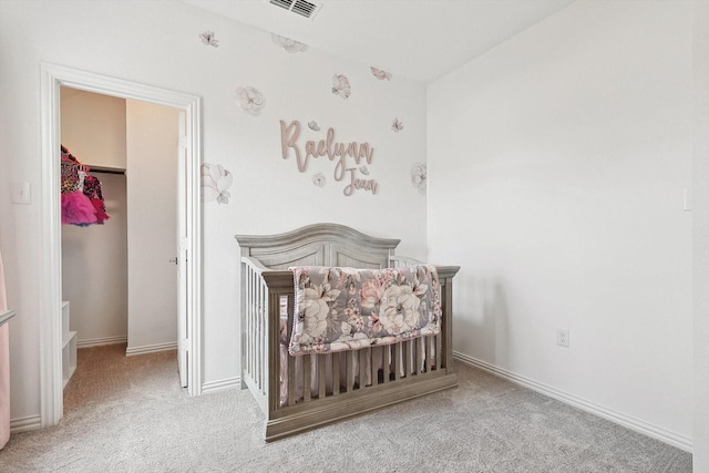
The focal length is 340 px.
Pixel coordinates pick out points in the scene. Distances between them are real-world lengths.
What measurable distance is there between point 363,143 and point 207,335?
1.81 metres

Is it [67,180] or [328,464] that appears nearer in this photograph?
[328,464]

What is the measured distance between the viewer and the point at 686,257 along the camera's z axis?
1.58 m

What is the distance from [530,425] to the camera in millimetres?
1746

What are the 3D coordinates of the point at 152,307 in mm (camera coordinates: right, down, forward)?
(-1768, 620, 2996)

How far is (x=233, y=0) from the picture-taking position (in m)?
2.05

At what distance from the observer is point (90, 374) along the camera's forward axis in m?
2.37

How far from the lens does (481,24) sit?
7.43ft

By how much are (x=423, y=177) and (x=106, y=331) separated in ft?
10.5

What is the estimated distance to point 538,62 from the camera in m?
2.21

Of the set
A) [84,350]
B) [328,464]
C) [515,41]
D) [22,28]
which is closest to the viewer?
[328,464]

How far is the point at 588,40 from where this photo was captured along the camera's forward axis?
1.94 metres

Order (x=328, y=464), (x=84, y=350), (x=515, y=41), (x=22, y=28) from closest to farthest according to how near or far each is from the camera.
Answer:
(x=328, y=464) → (x=22, y=28) → (x=515, y=41) → (x=84, y=350)

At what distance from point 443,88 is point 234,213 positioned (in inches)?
80.6

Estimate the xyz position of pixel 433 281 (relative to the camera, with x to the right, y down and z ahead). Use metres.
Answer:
(0.48, 0.27, 2.06)

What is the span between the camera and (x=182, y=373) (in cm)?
223

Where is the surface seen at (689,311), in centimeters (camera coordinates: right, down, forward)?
(154, 35, 157)

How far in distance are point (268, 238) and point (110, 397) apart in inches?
51.7

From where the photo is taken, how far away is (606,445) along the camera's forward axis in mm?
1585

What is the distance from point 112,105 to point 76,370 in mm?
2222

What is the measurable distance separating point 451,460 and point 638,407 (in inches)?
41.3

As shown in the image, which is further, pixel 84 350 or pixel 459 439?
pixel 84 350
